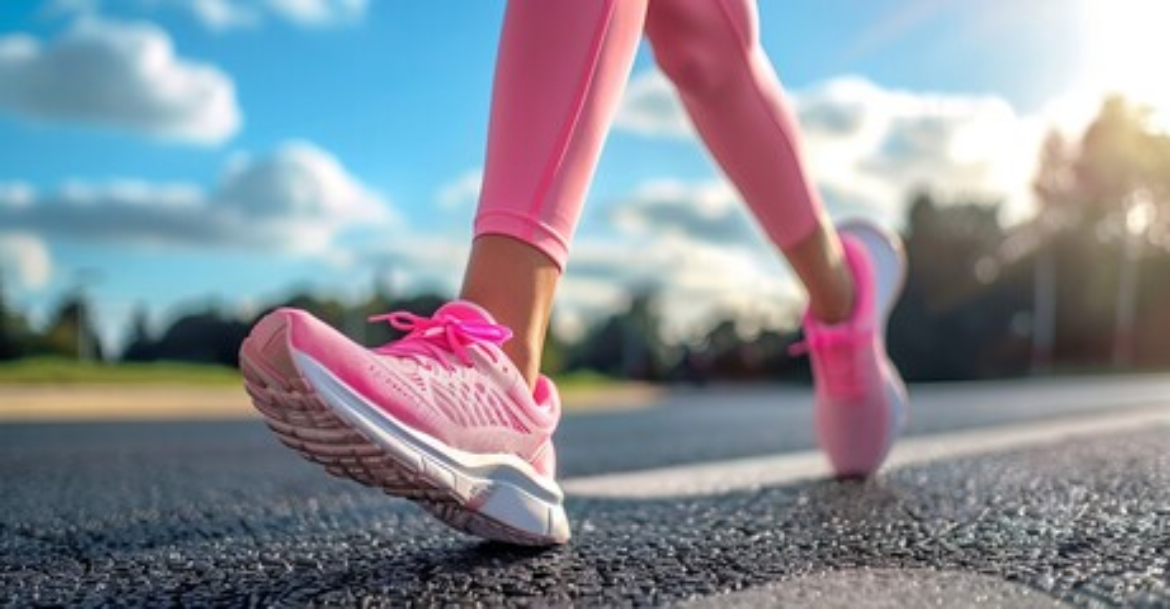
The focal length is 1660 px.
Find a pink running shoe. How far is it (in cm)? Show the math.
Location: (417, 417)
Edges: (244, 341), (562, 493)
Size in pixels = sqrt((562 - 244)**2 + (493 - 341)**2) = 352 px
Physical size ~ 24.9 cm
Distance = focal length * physical size / size in pixels = 1660 * 24.9 / 352 = 117.4 cm
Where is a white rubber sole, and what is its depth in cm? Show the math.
Location: (402, 455)
Edges: (244, 376), (567, 536)
Size in pixels = sqrt((567 - 244)**2 + (536 - 376)**2) = 360 px
Physical size ~ 24.6 cm
Distance = focal length * physical size / size in pixels = 1660 * 24.6 / 360 = 113.4 cm
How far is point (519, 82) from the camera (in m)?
1.273
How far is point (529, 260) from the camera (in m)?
1.240
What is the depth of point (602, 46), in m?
1.282
